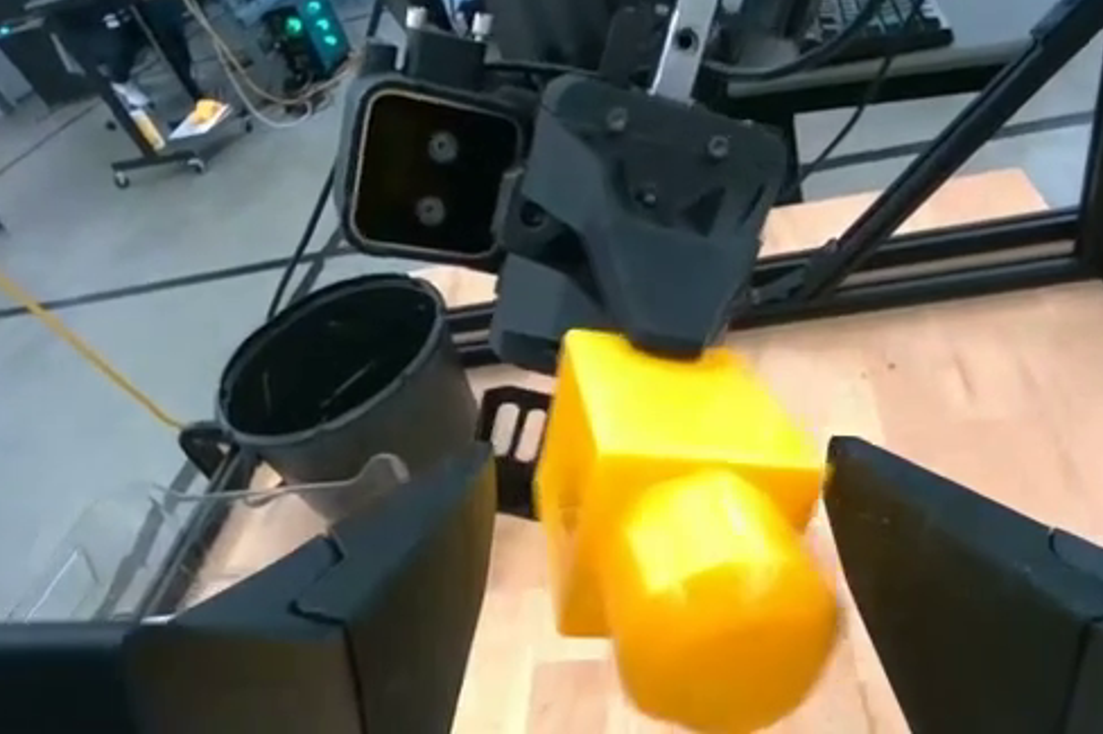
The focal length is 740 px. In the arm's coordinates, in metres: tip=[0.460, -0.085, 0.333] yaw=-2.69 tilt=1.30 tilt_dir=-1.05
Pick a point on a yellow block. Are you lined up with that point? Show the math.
Yellow block: at (674, 486)
Going straight down, the gripper lands at: (656, 462)
Error right in the picture ≈ 0.004 m
Error up in the picture ≈ -0.011 m
Picture right, in the arm's axes = (cos(yaw), sin(yaw)) = (cos(-2.69), sin(-2.69)) = (-0.900, -0.436)
Picture up, in the arm's axes = (-sin(yaw), cos(yaw)) = (0.436, -0.900)
Move = error right * picture right + error up * picture up = 0.004 * (-0.900, -0.436) + (-0.011) * (0.436, -0.900) = (-0.008, 0.008) m
Goal = tip + move = (0.460, -0.085) + (-0.008, 0.008) = (0.452, -0.077) m
Length of the move = sqrt((-0.008)^2 + 0.008^2) = 0.011 m
Lined up (within 0.02 m)? 0.011 < 0.02, so yes
